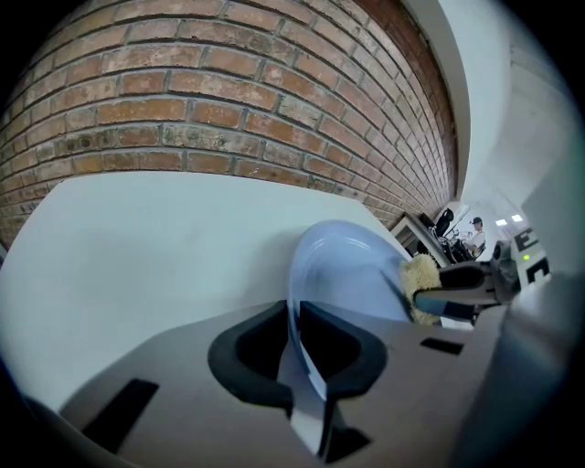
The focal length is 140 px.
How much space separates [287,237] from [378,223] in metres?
0.34

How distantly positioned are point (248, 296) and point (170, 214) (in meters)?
0.14

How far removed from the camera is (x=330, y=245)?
0.17 meters

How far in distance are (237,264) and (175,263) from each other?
2.40 inches

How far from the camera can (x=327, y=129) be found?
32.9 cm

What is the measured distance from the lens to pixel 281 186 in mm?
295

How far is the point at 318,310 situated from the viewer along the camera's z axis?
0.282 ft

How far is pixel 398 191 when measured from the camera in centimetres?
69.8

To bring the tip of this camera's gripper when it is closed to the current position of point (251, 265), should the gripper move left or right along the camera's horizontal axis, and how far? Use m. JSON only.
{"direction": "left", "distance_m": 0.050}

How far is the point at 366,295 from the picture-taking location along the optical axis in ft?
0.51

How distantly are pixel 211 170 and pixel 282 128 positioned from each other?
0.686 feet

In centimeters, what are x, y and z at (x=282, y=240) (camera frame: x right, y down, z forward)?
(-1.2, 0.8, 18.5)

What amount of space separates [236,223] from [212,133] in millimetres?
250

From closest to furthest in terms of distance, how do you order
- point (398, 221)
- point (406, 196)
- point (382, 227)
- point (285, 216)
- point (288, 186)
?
1. point (285, 216)
2. point (288, 186)
3. point (382, 227)
4. point (406, 196)
5. point (398, 221)

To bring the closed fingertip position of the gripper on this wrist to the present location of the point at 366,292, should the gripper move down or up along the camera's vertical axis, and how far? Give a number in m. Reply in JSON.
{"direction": "down", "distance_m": 0.020}

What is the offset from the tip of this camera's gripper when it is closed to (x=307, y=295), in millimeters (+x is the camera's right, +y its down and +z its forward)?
(8, 6, 18)

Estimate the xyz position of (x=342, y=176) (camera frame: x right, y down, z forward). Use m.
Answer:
(0.190, -0.217, 0.479)

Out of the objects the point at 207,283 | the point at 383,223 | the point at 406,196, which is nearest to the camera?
the point at 207,283

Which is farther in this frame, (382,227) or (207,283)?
(382,227)

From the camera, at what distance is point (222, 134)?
0.845 feet

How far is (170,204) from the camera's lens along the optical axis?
0.15 metres

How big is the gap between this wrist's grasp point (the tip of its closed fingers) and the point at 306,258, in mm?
45

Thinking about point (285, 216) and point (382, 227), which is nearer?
point (285, 216)

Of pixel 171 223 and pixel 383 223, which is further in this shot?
pixel 383 223

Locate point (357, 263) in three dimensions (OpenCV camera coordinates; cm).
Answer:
(9.3, 4.1, 18.1)

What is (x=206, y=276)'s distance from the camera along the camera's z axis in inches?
4.47

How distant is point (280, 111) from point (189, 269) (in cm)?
36.3
